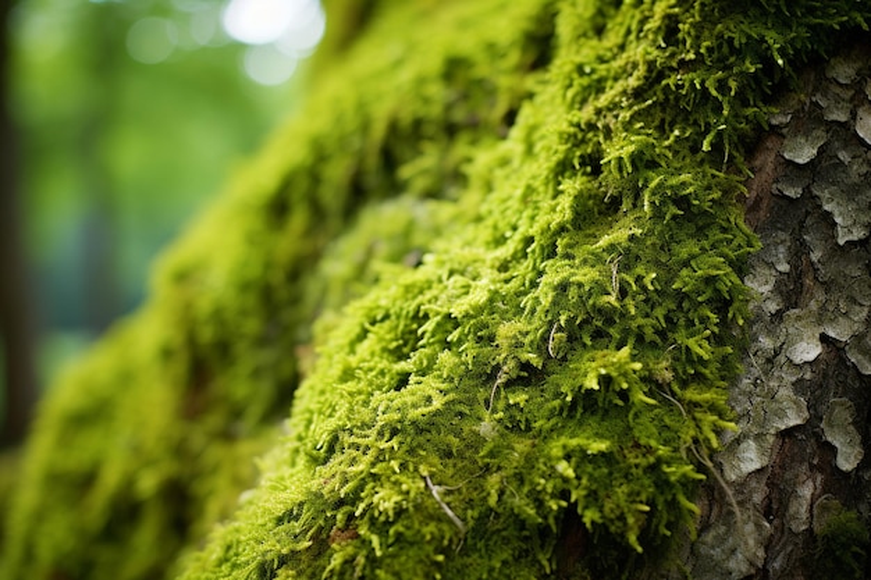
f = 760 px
distance from camera to the small brown stick seen at 444,505 ... 26.8 centimetres
real distance the small brown stick seen at 444,505 to the surface at 395,431 ... 3.4 centimetres
lens-to-surface at 834,22 distance ... 29.0 centimetres
distance camera to the surface at 637,66 ... 31.7 centimetres
measured depth of the surface at 818,15 ... 29.5 centimetres
the surface at 395,431 depth (from camera) ... 28.6 centimetres
